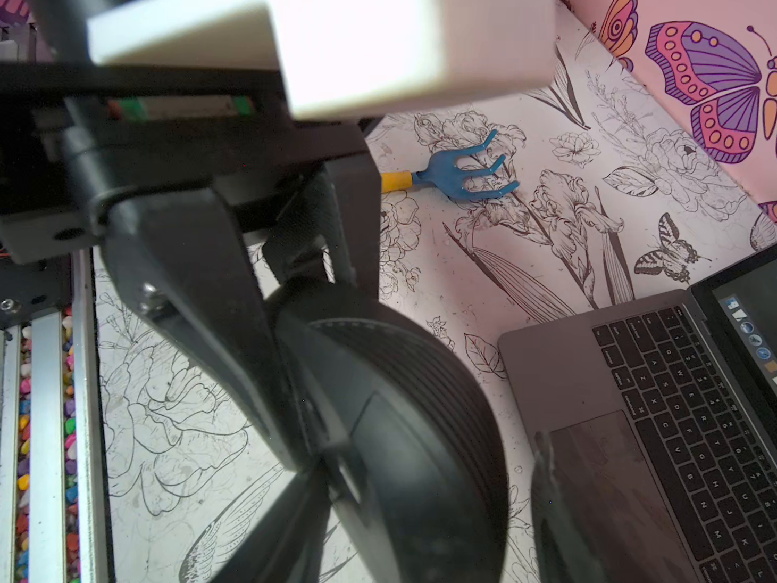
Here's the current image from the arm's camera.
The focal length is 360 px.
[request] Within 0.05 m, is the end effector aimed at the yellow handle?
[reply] Yes.
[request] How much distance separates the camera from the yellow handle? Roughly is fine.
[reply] Approximately 0.39 m.
